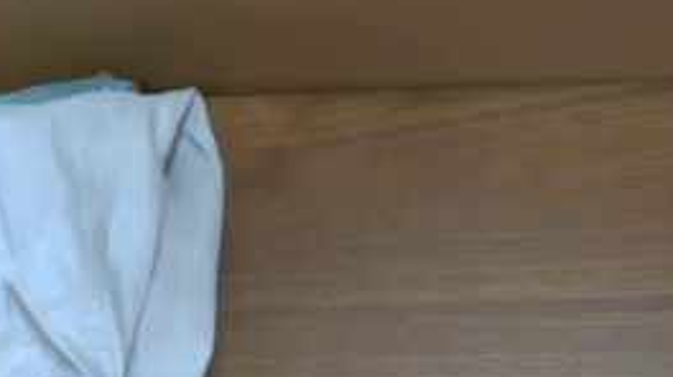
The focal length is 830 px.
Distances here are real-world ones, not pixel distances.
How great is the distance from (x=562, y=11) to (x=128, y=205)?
0.942 feet

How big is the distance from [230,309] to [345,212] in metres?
0.10

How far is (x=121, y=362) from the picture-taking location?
372mm

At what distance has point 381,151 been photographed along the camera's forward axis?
1.827ft

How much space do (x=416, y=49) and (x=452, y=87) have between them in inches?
1.89

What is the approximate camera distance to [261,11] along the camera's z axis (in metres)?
0.52

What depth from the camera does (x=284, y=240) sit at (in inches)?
20.39

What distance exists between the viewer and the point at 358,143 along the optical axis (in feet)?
1.84

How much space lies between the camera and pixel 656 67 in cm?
57.4

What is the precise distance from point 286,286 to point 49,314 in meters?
0.16

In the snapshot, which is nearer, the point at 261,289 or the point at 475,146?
the point at 261,289

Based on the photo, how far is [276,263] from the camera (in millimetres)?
508

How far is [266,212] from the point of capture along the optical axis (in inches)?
20.84

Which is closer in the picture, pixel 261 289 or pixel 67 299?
pixel 67 299

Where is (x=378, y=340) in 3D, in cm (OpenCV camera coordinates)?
(2.3, 8.8, 47.9)

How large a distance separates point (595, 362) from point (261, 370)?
0.19m

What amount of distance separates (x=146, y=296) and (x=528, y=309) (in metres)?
0.22

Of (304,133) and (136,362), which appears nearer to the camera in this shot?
(136,362)

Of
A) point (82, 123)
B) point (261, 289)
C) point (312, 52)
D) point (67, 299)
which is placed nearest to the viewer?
point (67, 299)

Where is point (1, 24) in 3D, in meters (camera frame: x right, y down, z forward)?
(-0.216, -0.106, 0.521)

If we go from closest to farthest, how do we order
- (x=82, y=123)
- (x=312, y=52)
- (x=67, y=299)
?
(x=67, y=299) → (x=82, y=123) → (x=312, y=52)

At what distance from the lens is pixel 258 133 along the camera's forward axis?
567 millimetres

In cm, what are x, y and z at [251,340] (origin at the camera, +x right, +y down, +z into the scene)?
(-5.1, 8.9, 47.8)
